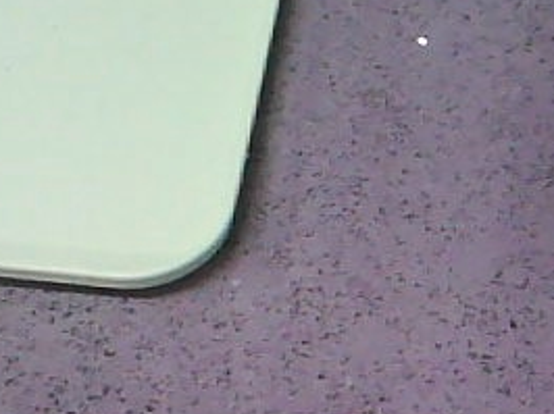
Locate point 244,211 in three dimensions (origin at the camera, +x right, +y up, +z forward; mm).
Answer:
(-12, -2, 372)

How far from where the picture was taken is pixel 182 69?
1.372ft

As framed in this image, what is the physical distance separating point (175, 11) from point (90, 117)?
69 millimetres

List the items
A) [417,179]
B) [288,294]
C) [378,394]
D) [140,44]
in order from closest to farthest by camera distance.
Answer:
1. [378,394]
2. [288,294]
3. [417,179]
4. [140,44]

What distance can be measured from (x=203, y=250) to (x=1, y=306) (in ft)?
0.232

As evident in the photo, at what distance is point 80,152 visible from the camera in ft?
1.278

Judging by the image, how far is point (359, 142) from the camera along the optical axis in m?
0.393

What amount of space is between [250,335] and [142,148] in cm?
9.4

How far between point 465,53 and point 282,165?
0.097 m

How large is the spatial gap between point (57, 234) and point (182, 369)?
0.072 meters

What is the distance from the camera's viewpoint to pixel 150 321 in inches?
13.42

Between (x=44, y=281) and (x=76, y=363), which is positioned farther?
(x=44, y=281)

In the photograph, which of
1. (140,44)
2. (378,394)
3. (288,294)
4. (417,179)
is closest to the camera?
(378,394)

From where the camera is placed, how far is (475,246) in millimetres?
359

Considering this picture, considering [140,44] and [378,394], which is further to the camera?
[140,44]

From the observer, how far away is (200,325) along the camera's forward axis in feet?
1.112

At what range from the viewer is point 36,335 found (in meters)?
0.338

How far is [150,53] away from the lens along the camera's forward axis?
1.393 feet

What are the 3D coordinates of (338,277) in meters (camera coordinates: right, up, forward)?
(0.021, -0.024, 0.351)

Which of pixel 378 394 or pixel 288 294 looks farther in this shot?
pixel 288 294

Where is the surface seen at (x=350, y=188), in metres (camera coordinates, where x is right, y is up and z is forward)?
(0.027, 0.007, 0.378)

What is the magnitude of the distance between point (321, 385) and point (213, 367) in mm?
36

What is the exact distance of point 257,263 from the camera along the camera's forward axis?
0.356 m
